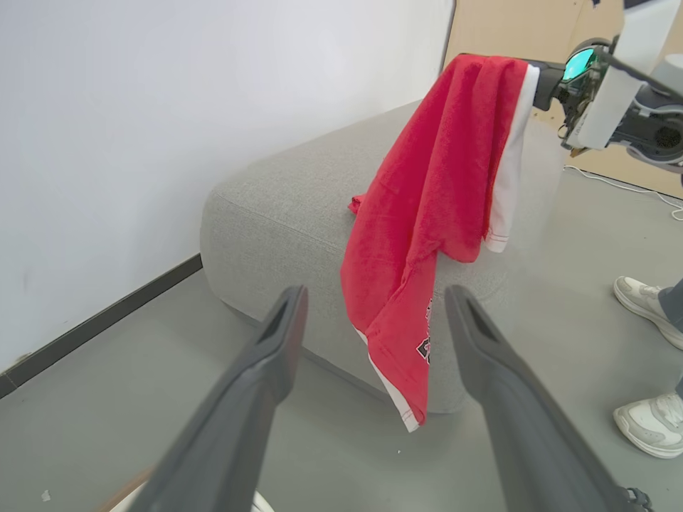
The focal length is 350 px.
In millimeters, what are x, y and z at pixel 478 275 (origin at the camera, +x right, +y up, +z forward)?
(193, -29, 475)

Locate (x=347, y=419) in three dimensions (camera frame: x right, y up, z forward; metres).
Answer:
(0.012, -0.302, 0.650)

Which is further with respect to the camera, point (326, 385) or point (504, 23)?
point (504, 23)

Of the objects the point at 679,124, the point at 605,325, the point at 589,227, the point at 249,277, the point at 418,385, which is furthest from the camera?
the point at 589,227

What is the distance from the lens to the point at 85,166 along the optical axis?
624 millimetres

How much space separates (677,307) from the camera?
30.67 inches

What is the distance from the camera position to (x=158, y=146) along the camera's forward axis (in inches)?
28.30

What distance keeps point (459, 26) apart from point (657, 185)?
129.3cm

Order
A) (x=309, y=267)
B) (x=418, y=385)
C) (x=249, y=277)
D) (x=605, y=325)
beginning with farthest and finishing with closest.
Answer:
(x=605, y=325)
(x=249, y=277)
(x=309, y=267)
(x=418, y=385)

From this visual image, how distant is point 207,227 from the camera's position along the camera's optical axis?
654 millimetres

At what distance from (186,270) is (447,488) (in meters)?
0.75

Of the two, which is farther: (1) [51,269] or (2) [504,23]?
(2) [504,23]

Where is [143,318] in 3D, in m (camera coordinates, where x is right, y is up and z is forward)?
(-0.434, -0.139, 0.818)

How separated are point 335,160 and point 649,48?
0.57 metres

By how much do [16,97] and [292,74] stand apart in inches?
23.51

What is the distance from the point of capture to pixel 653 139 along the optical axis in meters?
0.20

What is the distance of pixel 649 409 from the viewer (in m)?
0.62

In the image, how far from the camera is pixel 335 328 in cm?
55.3

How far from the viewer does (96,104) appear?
0.60m

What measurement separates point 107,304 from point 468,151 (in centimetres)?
78.4

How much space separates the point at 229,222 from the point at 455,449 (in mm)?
566

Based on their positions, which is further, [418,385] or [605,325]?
[605,325]

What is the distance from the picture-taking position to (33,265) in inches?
24.42
